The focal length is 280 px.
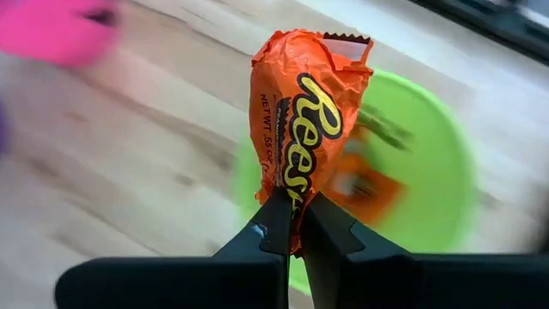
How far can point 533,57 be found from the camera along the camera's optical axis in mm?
274

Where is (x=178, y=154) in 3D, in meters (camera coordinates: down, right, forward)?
(0.001, -0.100, 0.297)

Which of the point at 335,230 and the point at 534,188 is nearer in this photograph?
the point at 335,230

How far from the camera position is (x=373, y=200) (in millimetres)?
245

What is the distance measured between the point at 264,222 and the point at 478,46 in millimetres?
321

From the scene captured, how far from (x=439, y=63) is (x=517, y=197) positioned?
0.153 metres

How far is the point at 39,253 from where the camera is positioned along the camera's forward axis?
0.994 feet

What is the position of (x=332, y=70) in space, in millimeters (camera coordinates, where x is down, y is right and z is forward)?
(-28, 20, 94)

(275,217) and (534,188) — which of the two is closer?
(275,217)

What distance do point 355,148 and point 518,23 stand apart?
0.625ft

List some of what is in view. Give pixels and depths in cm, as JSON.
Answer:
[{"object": "orange-wrapped candy", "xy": [306, 106], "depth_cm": 8.9}]

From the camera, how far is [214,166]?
0.964ft

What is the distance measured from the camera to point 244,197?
0.287 m

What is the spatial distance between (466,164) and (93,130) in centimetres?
34.4

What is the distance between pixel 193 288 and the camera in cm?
3.4

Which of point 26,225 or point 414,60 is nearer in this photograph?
point 414,60

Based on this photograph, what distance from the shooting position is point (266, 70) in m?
0.092

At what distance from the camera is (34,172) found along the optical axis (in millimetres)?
307
